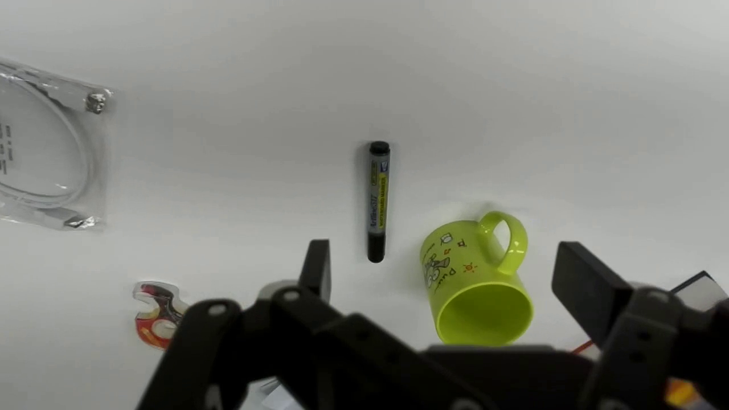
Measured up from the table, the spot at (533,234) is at 0 cm.
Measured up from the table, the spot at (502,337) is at 9 cm.
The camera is 35 cm above the table.
